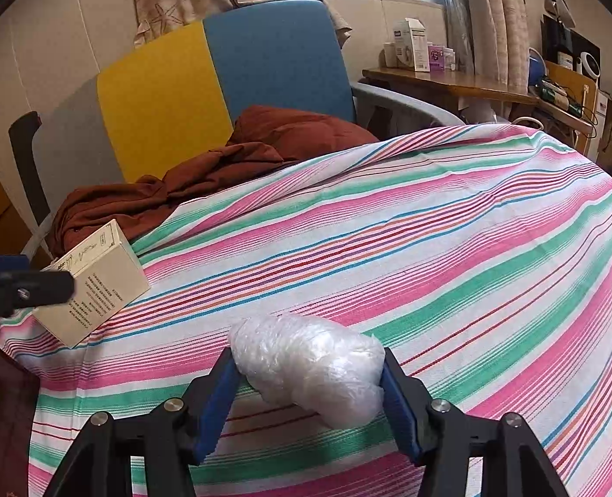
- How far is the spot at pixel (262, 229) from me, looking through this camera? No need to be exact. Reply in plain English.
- The distance between the camera and the spot at pixel (262, 229) comes out to 211 millimetres.
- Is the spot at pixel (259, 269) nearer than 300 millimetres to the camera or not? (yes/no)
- Yes.
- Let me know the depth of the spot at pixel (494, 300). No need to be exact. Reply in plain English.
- The spot at pixel (494, 300) lies at roughly 126 millimetres from the camera.
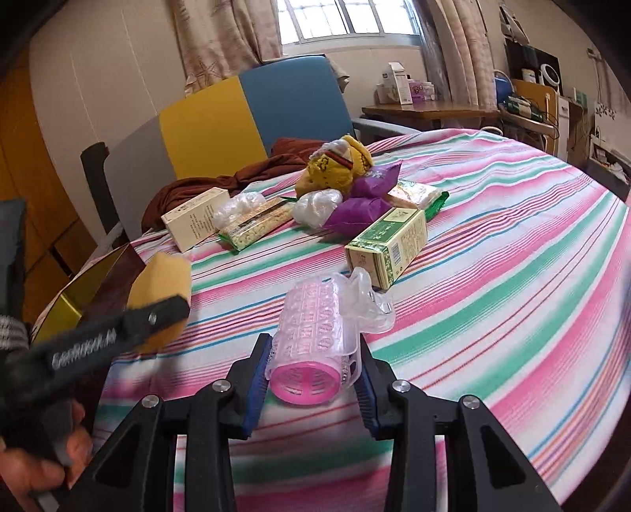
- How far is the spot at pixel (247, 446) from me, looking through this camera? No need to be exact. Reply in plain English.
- The distance between the camera and the spot at pixel (247, 446) comes out to 102 millimetres.
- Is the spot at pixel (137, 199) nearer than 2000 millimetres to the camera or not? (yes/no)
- Yes.
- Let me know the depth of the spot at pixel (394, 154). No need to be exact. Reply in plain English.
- The spot at pixel (394, 154) lies at roughly 385 millimetres from the camera.
